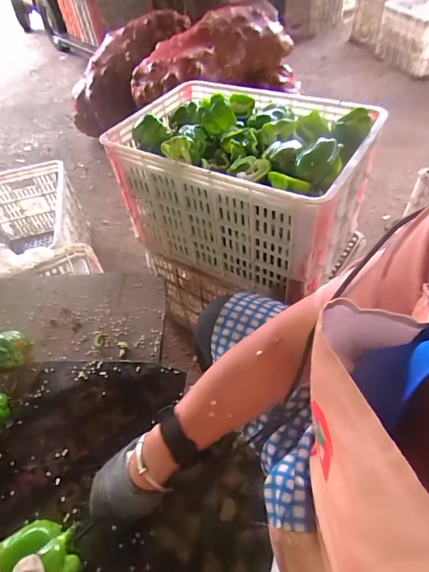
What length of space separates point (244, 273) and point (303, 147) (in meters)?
0.277

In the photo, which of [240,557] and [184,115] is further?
[184,115]

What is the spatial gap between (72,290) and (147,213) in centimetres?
24.3

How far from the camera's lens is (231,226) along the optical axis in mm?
712

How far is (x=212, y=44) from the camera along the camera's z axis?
4.969 ft

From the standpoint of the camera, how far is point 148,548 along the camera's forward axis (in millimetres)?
458

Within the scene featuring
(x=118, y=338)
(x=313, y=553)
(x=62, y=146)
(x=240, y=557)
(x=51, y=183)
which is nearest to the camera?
(x=313, y=553)

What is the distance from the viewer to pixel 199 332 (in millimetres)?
620

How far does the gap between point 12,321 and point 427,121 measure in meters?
1.902

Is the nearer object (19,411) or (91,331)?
(19,411)

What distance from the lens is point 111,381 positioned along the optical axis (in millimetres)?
605

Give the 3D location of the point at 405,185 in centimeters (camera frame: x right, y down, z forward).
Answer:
(78.4, -40.9, 146.7)

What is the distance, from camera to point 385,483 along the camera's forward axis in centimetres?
17.7

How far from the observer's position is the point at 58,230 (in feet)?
3.537

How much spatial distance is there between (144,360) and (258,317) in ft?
0.744

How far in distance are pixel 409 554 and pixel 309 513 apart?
23.0 cm

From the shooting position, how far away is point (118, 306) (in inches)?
28.77

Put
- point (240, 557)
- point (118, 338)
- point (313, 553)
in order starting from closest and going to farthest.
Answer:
point (313, 553) → point (240, 557) → point (118, 338)

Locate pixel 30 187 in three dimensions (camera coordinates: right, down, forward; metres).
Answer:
(-0.648, -0.348, 1.263)

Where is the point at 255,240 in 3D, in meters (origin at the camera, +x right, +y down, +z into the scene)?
(0.081, -0.090, 0.702)

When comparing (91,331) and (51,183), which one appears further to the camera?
(51,183)

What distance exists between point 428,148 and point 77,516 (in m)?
1.821

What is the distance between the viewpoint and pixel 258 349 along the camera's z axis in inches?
15.43
